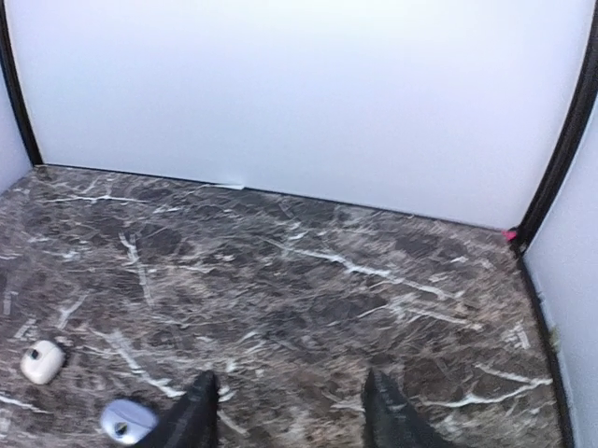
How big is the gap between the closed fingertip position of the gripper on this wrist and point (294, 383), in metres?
0.234

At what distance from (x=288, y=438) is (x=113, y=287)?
0.295 meters

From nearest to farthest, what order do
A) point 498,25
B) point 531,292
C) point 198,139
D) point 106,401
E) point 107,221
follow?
point 106,401
point 498,25
point 531,292
point 107,221
point 198,139

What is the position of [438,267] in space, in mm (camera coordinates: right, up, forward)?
(217, -62, 431)

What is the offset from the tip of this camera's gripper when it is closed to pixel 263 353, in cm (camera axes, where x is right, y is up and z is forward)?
(-2.9, -8.7, 23.4)

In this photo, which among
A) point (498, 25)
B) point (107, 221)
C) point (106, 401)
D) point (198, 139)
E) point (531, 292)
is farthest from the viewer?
point (198, 139)

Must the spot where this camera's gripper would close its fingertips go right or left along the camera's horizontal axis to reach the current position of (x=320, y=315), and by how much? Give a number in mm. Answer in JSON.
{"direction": "right", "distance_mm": 35}

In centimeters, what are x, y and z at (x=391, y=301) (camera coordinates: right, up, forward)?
(12.8, -9.8, 38.5)

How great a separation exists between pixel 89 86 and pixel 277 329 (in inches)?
24.11

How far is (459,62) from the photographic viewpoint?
0.386 metres

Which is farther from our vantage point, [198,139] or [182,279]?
[198,139]

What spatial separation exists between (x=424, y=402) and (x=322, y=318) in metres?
0.153

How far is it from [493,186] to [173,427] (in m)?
0.588

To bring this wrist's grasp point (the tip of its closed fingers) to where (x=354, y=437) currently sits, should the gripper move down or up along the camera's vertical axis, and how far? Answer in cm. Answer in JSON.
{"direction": "down", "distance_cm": 15.0}

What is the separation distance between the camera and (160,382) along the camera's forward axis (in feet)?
0.950

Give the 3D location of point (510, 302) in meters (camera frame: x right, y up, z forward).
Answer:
(0.316, -0.112, 0.375)

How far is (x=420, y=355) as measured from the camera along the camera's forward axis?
0.324m

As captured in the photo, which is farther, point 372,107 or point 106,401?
point 372,107

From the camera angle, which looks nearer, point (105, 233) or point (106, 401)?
point (106, 401)

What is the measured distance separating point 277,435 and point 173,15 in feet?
1.979

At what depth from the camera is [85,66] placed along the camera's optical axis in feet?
1.692

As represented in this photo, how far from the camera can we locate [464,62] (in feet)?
1.259

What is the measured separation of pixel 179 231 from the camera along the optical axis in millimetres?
478

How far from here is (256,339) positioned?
340mm

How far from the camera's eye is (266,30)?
0.426 metres

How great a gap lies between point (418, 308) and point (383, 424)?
1.069 feet

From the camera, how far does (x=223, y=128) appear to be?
547mm
